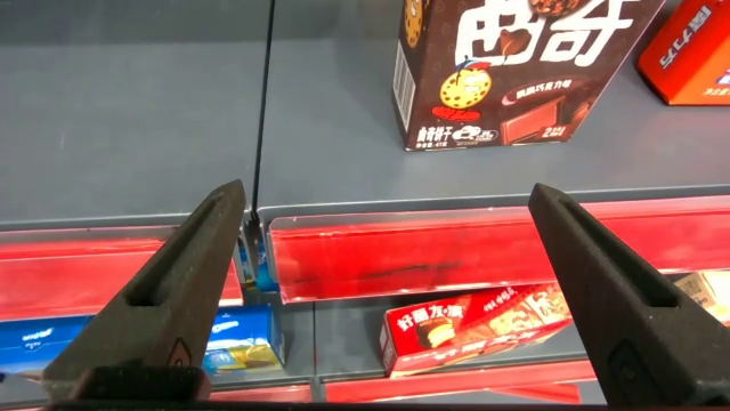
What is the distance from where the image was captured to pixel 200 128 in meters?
0.19

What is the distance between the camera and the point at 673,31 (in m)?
0.20

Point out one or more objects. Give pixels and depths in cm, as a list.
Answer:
- red rail (479, 251): 17.5 cm

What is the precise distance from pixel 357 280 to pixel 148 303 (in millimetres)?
109

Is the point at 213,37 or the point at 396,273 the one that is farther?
the point at 213,37

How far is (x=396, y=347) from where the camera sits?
16.25 inches

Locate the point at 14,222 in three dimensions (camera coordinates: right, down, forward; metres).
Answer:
(-0.152, 0.008, 0.160)

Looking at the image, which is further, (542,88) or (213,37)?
(213,37)

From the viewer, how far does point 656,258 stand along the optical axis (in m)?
0.19

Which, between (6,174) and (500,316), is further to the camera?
(500,316)

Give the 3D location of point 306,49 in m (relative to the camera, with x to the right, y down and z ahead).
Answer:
(-0.036, -0.098, 0.234)

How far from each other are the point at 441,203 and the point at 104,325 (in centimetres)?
13.8

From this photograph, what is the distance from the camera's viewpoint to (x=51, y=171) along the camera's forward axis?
0.18m

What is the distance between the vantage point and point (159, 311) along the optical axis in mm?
71

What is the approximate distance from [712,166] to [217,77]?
273mm

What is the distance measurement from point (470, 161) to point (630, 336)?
0.398ft

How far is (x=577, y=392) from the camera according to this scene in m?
0.52

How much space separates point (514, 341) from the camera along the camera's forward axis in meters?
0.46
